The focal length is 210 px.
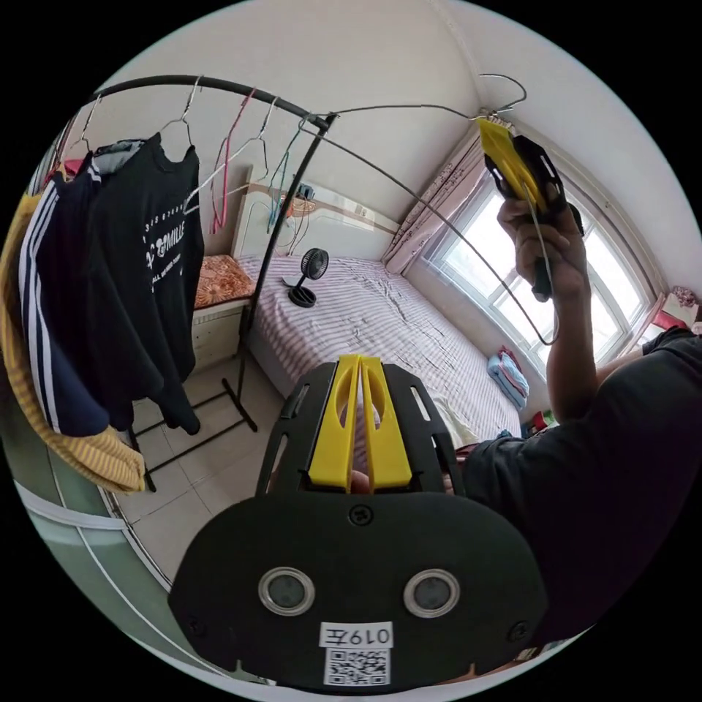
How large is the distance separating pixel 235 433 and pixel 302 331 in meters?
0.832

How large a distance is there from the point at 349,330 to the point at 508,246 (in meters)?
3.056

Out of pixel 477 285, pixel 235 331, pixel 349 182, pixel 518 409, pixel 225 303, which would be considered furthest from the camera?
pixel 477 285

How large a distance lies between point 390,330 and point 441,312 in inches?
70.55

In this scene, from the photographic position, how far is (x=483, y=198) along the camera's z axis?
2.290 m

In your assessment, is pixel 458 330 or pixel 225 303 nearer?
pixel 225 303

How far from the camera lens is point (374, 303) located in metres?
2.033

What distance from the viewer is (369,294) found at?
6.984 ft

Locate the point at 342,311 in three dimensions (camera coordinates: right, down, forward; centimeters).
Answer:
(-10.0, -37.1, 164.4)

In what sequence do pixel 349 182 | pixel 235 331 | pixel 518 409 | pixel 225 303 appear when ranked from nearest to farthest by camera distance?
pixel 225 303
pixel 235 331
pixel 349 182
pixel 518 409

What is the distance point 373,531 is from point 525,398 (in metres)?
3.357

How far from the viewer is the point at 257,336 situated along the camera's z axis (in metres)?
1.417

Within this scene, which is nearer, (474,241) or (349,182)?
(349,182)

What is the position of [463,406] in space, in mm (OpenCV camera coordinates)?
(891, 410, 1530)

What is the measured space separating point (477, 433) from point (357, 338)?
1188 mm

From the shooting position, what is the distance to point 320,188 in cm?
148.8

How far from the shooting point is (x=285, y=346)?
1195 mm

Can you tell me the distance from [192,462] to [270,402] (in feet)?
2.350

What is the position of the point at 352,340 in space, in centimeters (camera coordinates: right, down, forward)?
(-1.5, -11.7, 145.2)

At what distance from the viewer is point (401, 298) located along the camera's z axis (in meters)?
2.533

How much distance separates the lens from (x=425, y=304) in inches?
115.59

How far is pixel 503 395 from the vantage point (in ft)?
7.425

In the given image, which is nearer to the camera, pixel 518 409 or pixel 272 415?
pixel 272 415
